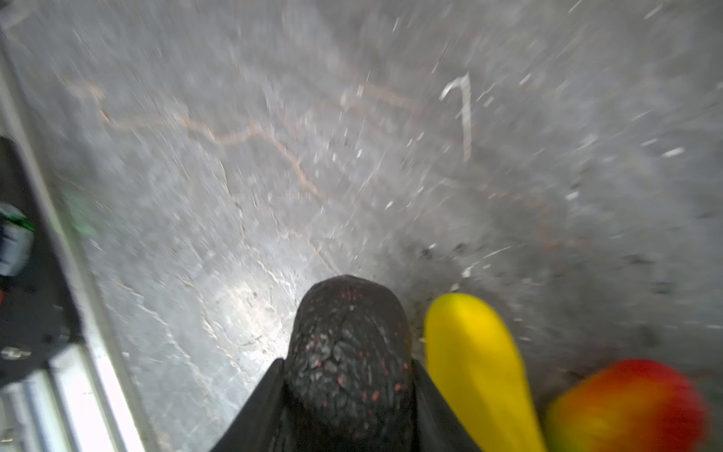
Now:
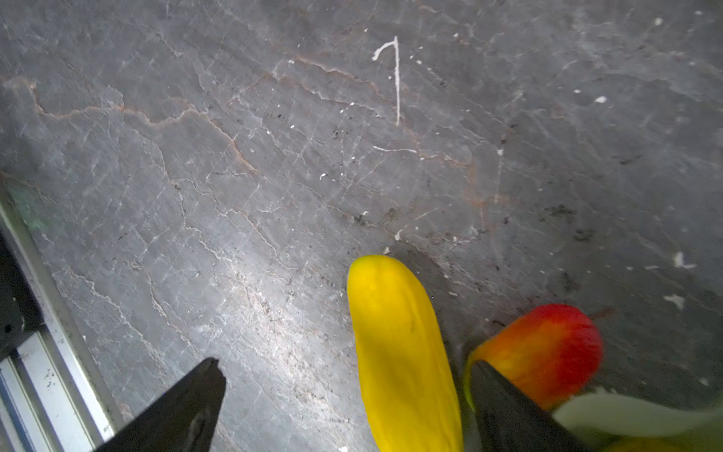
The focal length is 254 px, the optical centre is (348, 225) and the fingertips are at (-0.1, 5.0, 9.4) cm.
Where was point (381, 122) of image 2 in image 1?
[449, 157]
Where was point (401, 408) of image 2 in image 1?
out of view
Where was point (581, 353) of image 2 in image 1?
[684, 418]
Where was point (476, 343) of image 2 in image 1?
[553, 396]
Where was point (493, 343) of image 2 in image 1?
[577, 397]
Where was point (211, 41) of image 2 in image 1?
[281, 66]
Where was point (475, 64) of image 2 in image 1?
[544, 109]
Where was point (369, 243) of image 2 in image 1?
[437, 278]
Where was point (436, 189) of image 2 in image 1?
[506, 227]
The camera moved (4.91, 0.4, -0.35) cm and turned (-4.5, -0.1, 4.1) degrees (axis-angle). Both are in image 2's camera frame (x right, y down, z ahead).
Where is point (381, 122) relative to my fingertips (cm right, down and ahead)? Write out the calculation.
Same point in image 1: (449, 157)
Lens distortion: small
With the camera's turn undone = (449, 157) rotated by (4.5, 0.1, -4.1) degrees = (446, 128)
Disparity in x = 446 − 381 = 65 px
Pixels from centre = 446 − 348 = 98 px
Depth = (focal length × move right − pixels from centre × move ahead) / disparity = (254 × 4.91 − 98 × (-0.35)) / 65 = (1247.14 − (-34.3)) / 65 = 1281.44 / 65 = 19.7 cm
Right of the camera ≈ 2.6 cm
Down from the camera ≈ -7.5 cm
From the fingertips = (right, down, depth) − fingertips = (2.6, -7.5, 19.7) − (-0.1, 5.0, 9.4) = (2.7, -12.5, 10.3) cm
Between the fingers? no
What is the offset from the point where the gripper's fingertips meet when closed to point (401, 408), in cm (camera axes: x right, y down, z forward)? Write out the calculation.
Same point in image 1: out of view, so can't triangulate
Depth by eye ≈ 12.6 cm
Right of the camera ≈ 2.6 cm
Down from the camera ≈ 8.5 cm
From the fingertips = (right, down, depth) − fingertips = (2.6, 8.5, 12.6) − (-0.1, 5.0, 9.4) = (2.7, 3.5, 3.2) cm
Between the fingers? no
